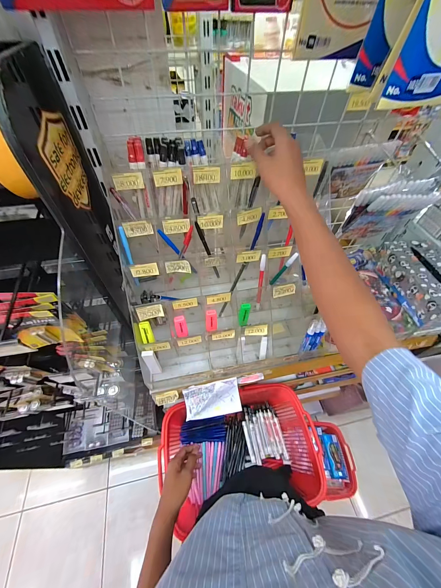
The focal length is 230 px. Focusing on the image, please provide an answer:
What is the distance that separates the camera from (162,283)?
51.6 cm

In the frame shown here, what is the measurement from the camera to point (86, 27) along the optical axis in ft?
1.121

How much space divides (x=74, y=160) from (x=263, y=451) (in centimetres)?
90.1

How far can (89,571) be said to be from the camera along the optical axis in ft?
3.677

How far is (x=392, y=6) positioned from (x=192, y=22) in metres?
0.839

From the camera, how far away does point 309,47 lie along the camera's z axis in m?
0.362

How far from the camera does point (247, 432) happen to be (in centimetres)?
77.3

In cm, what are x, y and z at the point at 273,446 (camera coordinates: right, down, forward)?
(17.2, 49.2, 73.4)

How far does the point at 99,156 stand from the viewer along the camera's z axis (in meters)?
0.406

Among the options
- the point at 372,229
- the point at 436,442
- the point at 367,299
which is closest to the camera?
the point at 436,442

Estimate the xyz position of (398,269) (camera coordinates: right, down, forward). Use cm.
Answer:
(45.6, -6.3, 58.3)

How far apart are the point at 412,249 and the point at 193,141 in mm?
616

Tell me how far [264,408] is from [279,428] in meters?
0.075

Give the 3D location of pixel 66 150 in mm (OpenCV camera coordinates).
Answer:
(-245, -227, 362)

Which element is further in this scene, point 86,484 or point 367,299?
point 86,484

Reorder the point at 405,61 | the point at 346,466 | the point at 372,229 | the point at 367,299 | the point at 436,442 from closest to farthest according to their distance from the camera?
the point at 436,442 < the point at 405,61 < the point at 367,299 < the point at 372,229 < the point at 346,466

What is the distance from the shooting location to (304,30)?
13.70 inches

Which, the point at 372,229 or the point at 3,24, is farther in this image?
the point at 372,229

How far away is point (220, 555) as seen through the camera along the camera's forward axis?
0.294 metres

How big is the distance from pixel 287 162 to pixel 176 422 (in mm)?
778

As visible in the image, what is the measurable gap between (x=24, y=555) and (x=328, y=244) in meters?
1.946

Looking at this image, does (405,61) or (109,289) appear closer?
(405,61)

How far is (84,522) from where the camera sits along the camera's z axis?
121.8 cm
